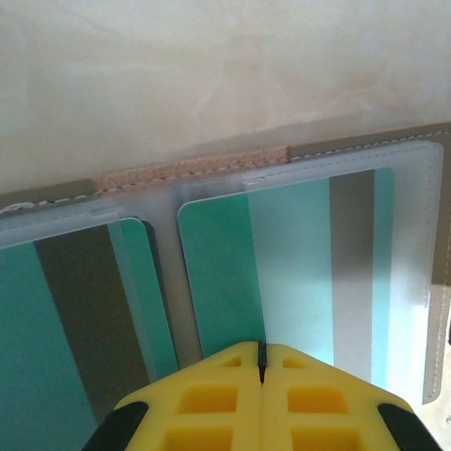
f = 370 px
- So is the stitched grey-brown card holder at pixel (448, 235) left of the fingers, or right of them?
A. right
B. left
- A
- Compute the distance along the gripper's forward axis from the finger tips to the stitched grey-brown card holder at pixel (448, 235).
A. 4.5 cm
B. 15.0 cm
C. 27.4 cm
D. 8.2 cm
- A
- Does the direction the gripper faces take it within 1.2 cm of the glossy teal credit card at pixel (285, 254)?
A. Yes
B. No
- B
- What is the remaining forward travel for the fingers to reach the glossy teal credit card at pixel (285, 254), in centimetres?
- 1.0 cm.
